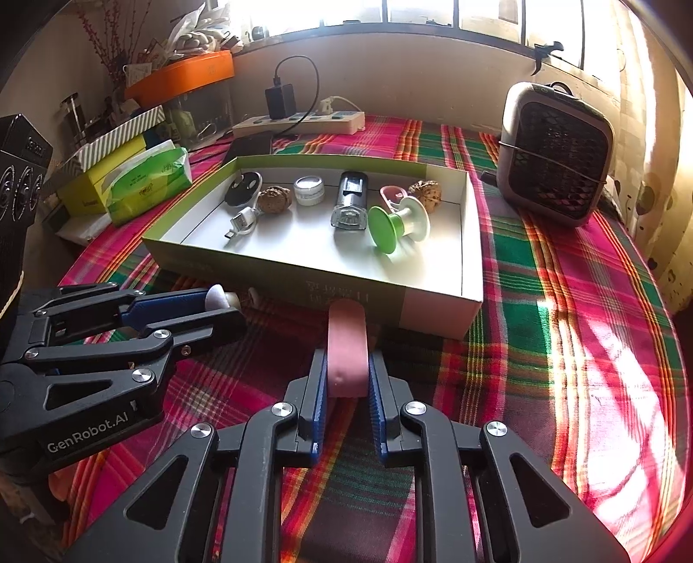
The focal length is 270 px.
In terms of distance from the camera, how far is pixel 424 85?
400mm

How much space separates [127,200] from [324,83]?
1.508 ft

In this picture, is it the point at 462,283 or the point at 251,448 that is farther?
the point at 462,283

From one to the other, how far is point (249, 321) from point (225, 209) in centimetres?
14.8

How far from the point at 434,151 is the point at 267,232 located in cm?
26.1

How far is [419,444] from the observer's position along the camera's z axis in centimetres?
6.7

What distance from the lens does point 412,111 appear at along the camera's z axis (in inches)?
17.66

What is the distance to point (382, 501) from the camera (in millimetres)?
90

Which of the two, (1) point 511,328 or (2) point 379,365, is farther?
(1) point 511,328

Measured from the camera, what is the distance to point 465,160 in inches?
12.00

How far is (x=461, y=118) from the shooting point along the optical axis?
1.387 ft

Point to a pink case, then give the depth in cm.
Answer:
[347, 341], 11.6 cm

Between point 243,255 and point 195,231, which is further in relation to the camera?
point 195,231

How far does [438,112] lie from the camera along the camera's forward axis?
0.43 m

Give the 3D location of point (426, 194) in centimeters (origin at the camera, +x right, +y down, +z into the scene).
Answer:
(6.4, -7.5, 19.1)

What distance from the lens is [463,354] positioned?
0.438ft

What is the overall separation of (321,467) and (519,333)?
0.13 metres

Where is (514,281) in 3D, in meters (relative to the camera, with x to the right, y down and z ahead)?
(0.122, -0.007, 0.163)
